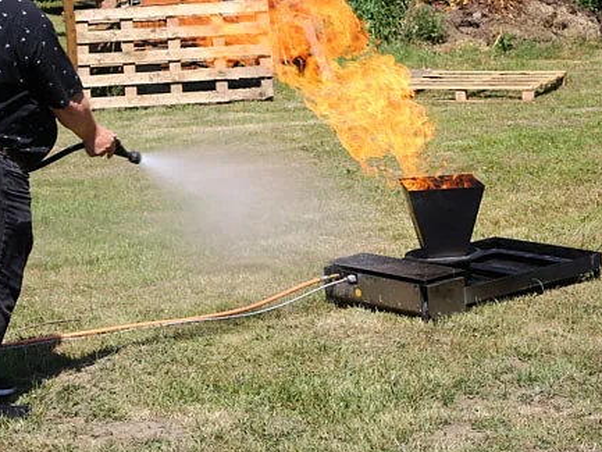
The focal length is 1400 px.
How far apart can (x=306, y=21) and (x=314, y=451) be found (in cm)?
1078

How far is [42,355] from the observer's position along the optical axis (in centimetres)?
656

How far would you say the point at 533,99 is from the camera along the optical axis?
14.8 meters

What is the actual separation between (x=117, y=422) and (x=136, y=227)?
3.83m

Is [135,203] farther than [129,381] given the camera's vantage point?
Yes

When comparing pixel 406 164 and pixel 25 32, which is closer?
pixel 25 32

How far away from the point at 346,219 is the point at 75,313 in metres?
2.67

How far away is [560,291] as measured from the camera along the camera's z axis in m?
7.30

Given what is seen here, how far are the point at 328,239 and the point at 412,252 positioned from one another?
4.58ft

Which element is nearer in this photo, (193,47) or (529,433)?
(529,433)

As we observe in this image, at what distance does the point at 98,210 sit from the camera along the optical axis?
392 inches

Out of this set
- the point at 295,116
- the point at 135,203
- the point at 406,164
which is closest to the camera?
the point at 406,164

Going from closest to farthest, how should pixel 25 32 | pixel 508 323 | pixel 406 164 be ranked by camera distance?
1. pixel 25 32
2. pixel 508 323
3. pixel 406 164

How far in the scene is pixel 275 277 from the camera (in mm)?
7997

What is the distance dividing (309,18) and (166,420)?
10.3 m

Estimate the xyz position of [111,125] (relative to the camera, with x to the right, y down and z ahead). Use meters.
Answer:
(-1.93, -1.02, 14.23)

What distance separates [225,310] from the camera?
286 inches

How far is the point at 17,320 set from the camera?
7.23m

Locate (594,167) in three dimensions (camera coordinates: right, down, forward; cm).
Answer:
(224, -45, 1078)

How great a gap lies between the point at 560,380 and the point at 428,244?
5.27ft

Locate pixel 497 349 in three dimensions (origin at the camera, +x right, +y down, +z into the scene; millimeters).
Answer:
(883, 557, 6387)

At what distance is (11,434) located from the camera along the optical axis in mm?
5485

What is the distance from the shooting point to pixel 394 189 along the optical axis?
10.3 meters
